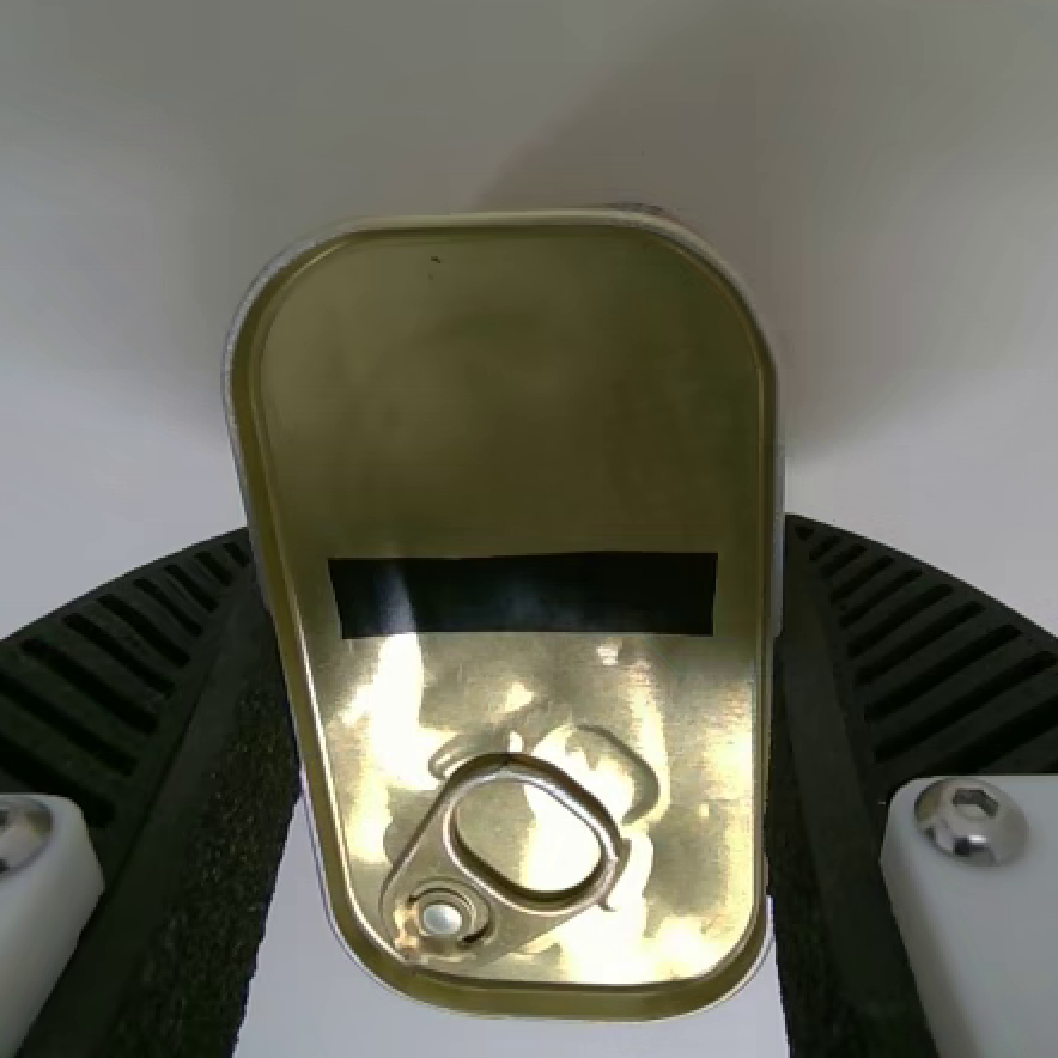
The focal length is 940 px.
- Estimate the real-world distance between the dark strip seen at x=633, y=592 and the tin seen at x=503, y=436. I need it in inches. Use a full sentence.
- The straight-line distance between the dark strip seen at x=633, y=592 and the tin seen at x=503, y=436 is 0.8 in.
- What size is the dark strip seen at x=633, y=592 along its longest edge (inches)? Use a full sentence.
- The maximum extent of the dark strip seen at x=633, y=592 is roughly 1.6 in.
